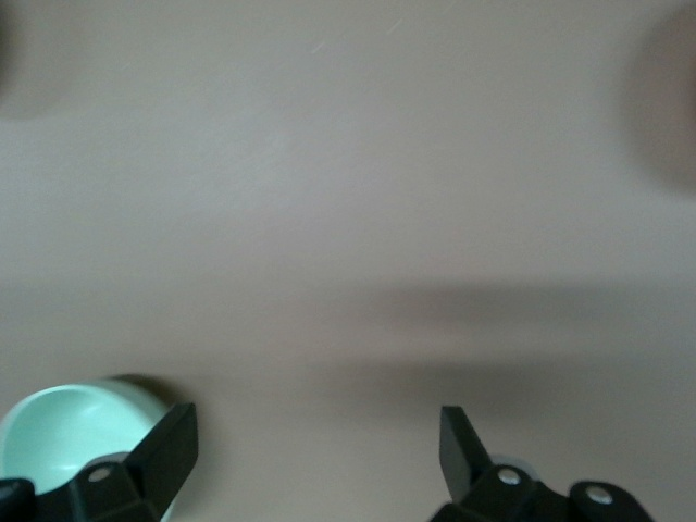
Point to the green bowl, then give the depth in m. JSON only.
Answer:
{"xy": [76, 430], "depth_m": 0.335}

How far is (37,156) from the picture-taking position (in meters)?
0.337

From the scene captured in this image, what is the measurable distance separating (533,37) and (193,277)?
309 mm

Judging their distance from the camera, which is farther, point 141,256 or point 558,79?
point 141,256

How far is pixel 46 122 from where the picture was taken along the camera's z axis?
333 mm

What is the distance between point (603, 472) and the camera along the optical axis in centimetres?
32.1

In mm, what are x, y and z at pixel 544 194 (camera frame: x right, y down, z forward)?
(141, -50, 304)

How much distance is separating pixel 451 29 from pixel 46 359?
41.8cm

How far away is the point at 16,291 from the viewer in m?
0.350

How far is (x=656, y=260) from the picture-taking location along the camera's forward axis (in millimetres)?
302

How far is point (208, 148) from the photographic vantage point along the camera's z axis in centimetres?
32.3

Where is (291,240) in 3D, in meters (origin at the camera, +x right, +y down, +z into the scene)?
(-0.045, -0.017, 0.325)

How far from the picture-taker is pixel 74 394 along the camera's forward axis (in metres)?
0.323

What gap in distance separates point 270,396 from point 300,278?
10.0 cm

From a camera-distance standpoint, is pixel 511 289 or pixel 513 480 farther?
pixel 511 289

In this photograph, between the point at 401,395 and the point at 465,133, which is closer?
the point at 465,133

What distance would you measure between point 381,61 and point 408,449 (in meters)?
0.298

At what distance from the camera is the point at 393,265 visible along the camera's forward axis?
32.0 centimetres
